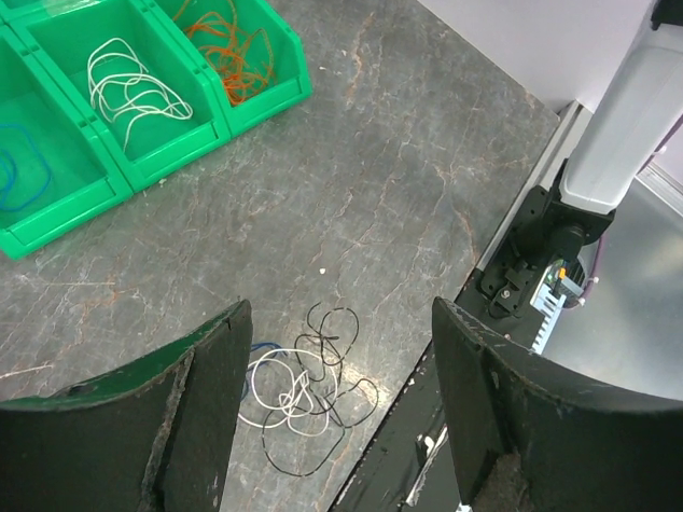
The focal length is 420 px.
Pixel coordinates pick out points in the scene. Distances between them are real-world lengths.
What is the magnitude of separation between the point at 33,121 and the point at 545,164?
664 mm

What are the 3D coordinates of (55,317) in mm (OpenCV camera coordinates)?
(-271, 58, 400)

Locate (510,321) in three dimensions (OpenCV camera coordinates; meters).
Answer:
(0.212, 0.083, 0.527)

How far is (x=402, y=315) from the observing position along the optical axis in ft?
1.62

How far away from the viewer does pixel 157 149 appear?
43.1 cm

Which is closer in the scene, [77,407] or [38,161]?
[77,407]

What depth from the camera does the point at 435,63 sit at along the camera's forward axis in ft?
2.10

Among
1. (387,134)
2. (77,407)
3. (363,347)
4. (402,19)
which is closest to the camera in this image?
(77,407)

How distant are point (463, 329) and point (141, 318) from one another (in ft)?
1.27

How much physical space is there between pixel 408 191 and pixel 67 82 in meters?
0.39

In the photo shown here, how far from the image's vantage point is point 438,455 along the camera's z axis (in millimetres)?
452

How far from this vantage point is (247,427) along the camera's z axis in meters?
0.41

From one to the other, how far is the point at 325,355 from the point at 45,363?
0.867ft

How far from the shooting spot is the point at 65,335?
39.8cm

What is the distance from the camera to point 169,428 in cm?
7.9

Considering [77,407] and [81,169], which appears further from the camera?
[81,169]

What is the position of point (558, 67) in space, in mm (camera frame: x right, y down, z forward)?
(350, -304, 669)

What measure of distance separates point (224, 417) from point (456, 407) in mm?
64

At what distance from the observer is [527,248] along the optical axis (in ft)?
1.75

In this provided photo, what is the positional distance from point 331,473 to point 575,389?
1.323 feet

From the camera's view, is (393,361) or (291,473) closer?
(291,473)

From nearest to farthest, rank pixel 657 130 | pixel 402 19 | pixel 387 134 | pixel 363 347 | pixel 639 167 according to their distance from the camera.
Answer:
pixel 657 130 → pixel 639 167 → pixel 363 347 → pixel 387 134 → pixel 402 19

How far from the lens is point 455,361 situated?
11.7cm
